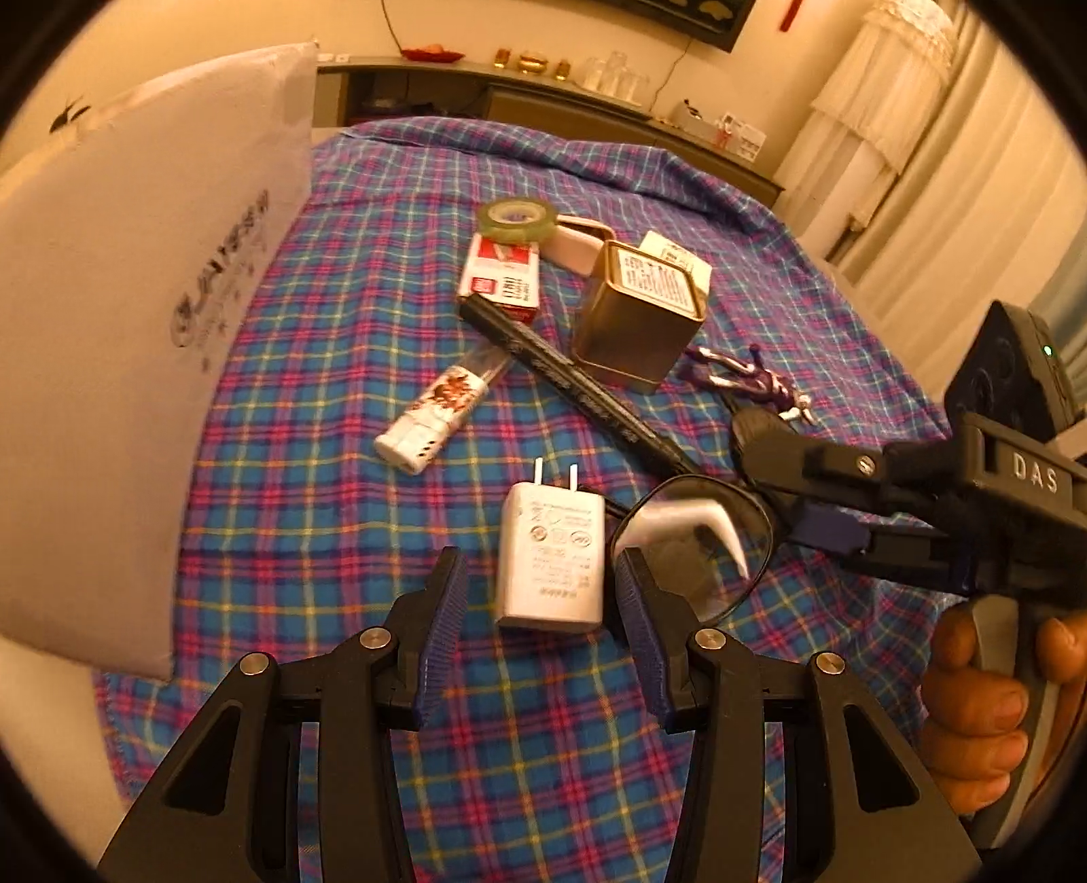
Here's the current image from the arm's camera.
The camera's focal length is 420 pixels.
What would the coordinates of the tape roll be in the camera's reference frame (x right, y forward, z up), in inches?
Answer:
[-0.6, 8.3, 5.1]
Give the position of the white charger plug in the camera frame (x right, y forward, z up), in inches.
Answer:
[0.2, 4.9, -0.9]
